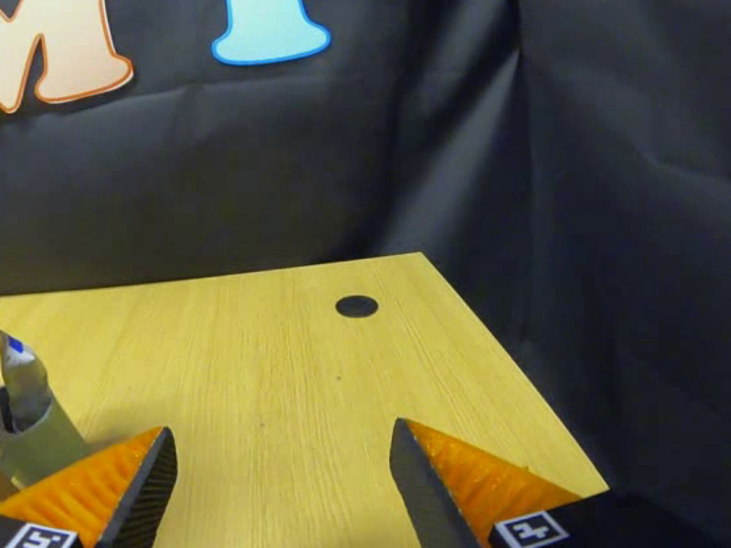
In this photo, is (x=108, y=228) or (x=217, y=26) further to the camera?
(x=108, y=228)

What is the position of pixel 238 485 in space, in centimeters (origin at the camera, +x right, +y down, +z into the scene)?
(-9.1, 19.3, 28.6)

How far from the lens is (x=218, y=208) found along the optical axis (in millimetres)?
600

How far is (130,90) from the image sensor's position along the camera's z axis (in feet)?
1.565

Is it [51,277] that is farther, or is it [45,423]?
[51,277]

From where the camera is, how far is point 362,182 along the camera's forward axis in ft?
2.122

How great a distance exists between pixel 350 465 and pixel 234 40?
600 millimetres

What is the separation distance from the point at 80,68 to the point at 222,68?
21.5cm

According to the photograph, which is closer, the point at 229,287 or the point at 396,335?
the point at 396,335

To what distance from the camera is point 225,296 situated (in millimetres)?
586

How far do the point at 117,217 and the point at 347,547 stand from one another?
1.916ft

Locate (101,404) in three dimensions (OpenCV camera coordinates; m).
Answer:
(-0.264, 0.160, 0.356)

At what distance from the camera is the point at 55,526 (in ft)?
0.207

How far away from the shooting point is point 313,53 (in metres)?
0.523

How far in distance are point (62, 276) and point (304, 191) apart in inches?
17.37

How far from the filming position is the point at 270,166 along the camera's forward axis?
59.1cm

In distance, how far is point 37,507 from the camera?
0.067m

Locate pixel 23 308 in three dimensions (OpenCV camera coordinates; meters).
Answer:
(-0.553, 0.073, 0.523)

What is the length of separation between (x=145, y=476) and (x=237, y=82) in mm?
574

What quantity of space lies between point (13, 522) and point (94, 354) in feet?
1.519

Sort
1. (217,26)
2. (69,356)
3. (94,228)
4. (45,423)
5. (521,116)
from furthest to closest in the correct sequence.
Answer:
1. (521,116)
2. (94,228)
3. (217,26)
4. (69,356)
5. (45,423)

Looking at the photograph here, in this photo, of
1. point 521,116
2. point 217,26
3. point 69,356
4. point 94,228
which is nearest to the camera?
point 69,356

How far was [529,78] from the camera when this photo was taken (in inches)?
24.69
